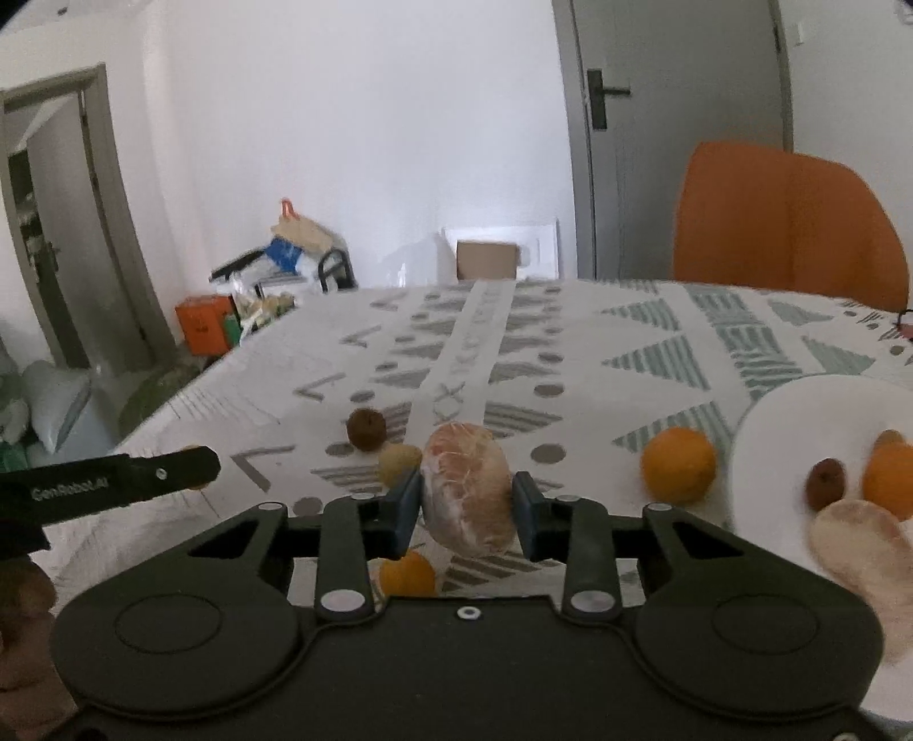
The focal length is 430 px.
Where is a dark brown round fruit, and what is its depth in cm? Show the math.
Location: (366, 428)
Endpoints: (366, 408), (366, 452)
Apparent size = 452 − 408 = 44 px
Real size ≈ 2.7 cm
Distance from the camera = focal length × real size / apparent size = 430 × 2.7 / 44 = 26.4 cm
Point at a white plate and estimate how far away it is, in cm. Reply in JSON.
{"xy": [816, 418], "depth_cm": 17.8}
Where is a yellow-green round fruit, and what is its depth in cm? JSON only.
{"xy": [400, 454], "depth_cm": 22.0}
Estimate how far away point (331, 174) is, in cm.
166.7
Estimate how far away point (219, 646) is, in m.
0.04
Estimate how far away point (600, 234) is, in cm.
153.4
